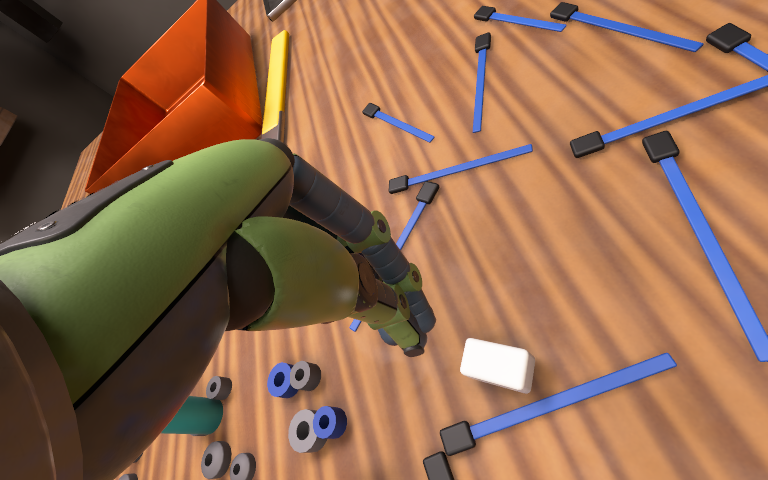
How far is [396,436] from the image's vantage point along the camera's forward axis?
32.7 cm

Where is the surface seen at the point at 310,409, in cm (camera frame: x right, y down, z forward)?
(-7.7, 17.7, 38.5)

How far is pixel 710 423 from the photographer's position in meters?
0.230

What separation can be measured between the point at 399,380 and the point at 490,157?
0.814ft

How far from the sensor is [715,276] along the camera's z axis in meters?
0.259

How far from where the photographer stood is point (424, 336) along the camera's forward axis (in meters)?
0.184

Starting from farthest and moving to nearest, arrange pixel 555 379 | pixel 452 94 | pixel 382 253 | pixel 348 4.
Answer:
pixel 348 4, pixel 452 94, pixel 555 379, pixel 382 253

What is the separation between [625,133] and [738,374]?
0.205 m

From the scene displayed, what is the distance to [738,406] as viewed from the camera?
22.7 centimetres

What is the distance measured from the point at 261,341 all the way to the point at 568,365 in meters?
0.349

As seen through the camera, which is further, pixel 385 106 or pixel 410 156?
pixel 385 106

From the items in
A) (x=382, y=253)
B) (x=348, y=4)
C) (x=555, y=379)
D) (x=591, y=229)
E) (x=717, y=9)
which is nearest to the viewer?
(x=382, y=253)

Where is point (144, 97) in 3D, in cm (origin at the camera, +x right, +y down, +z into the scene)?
(-64.1, -38.1, 98.7)

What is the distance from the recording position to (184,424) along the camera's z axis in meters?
0.407

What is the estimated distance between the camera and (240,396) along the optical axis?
44.3 cm

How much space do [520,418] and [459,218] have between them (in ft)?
0.636

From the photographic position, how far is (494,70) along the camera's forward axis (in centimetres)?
45.4

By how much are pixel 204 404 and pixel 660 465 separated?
1.432ft

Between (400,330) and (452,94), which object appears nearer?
(400,330)

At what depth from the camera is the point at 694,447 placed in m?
0.229

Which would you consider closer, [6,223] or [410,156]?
[410,156]

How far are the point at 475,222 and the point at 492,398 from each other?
6.54 inches

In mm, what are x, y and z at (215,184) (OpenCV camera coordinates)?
(-38, -13, 83)
